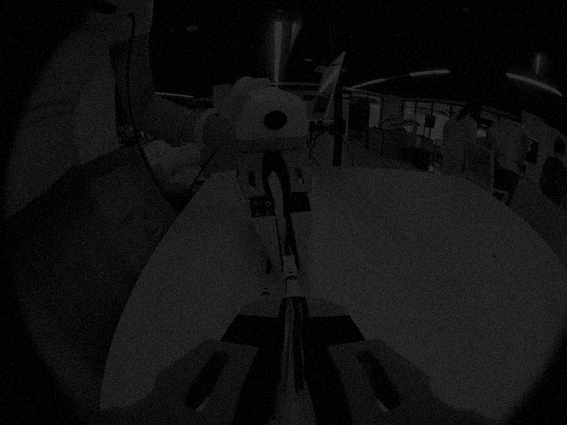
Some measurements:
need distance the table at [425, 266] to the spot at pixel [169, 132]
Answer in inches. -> 18.3
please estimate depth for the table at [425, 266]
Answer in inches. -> 8.0
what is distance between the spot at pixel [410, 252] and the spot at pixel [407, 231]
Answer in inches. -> 2.4
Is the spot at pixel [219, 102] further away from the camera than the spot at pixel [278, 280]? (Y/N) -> Y
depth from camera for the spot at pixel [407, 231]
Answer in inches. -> 11.0
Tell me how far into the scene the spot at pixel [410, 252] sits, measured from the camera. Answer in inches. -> 9.1
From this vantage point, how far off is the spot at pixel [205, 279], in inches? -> 7.7
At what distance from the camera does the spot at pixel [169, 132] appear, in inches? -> 10.3
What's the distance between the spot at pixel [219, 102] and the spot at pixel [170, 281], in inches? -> 233.4
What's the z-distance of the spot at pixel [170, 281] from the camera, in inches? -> 7.3
